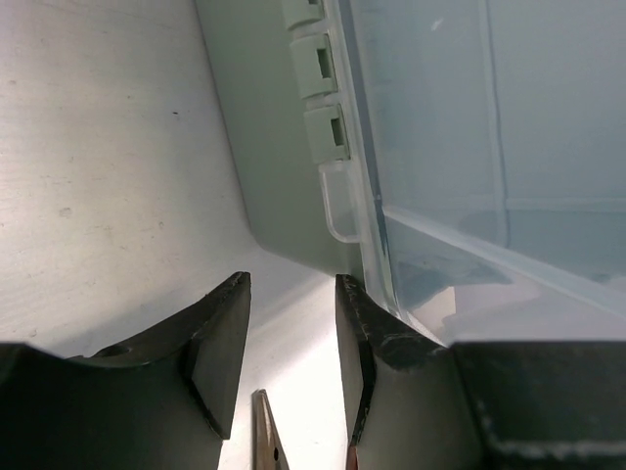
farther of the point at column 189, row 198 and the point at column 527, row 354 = the point at column 189, row 198
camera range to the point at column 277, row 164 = 0.172 meters
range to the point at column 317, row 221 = 0.159 meters
